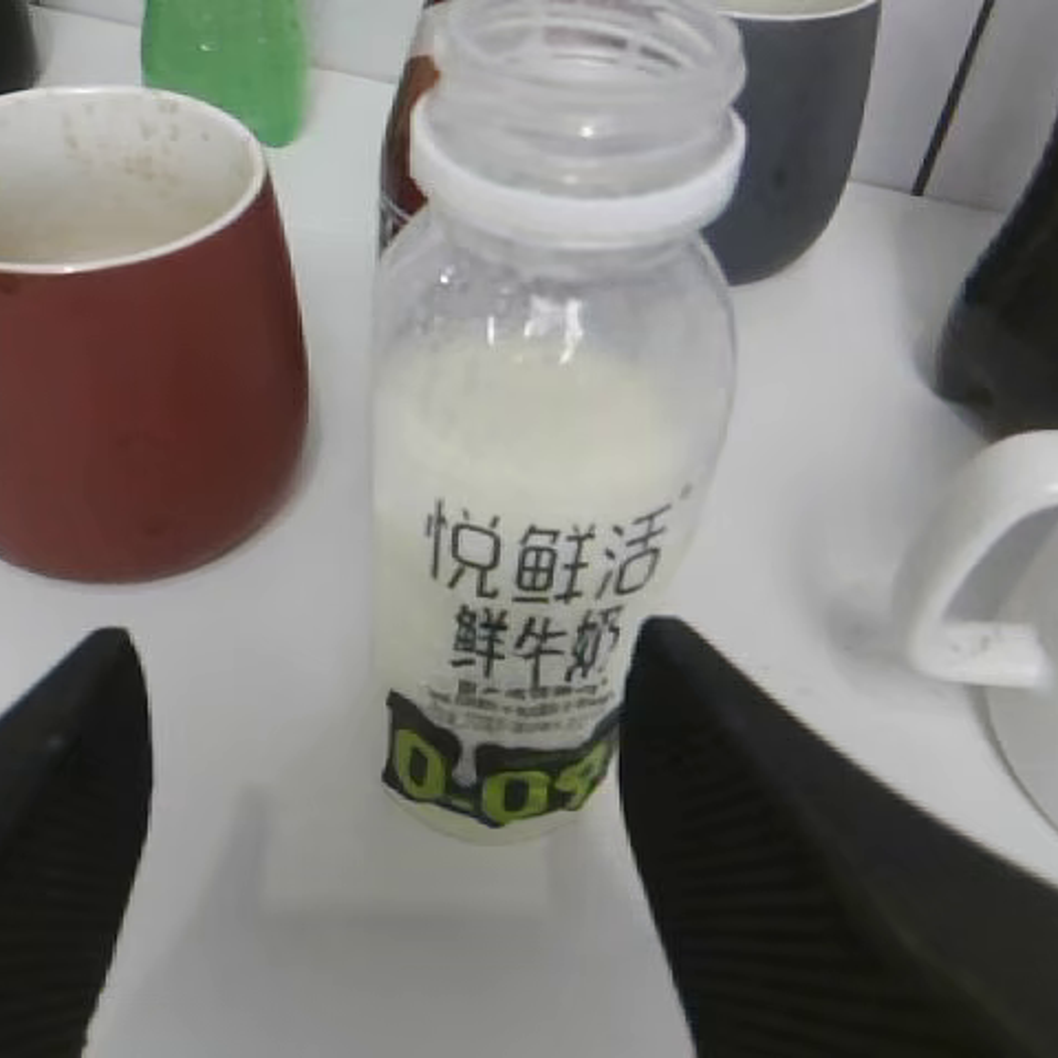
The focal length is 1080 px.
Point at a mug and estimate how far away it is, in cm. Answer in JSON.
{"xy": [78, 331], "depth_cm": 19.6}
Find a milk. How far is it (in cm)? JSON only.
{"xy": [552, 466], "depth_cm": 13.7}
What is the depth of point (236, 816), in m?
0.201
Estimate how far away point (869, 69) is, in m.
0.317
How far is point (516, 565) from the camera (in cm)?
14.6
